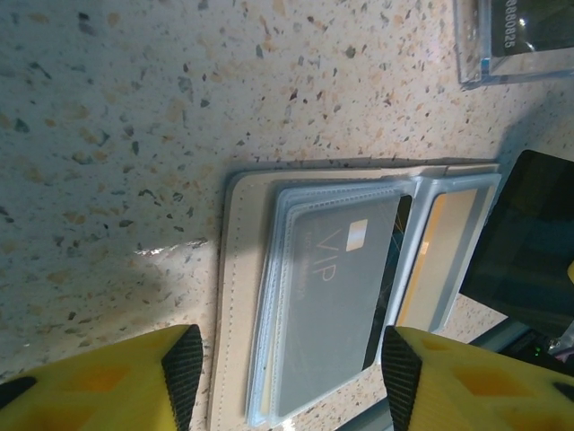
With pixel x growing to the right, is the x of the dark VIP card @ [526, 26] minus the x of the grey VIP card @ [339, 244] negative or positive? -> positive
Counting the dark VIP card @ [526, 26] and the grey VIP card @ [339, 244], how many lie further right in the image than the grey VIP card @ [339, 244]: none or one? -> one
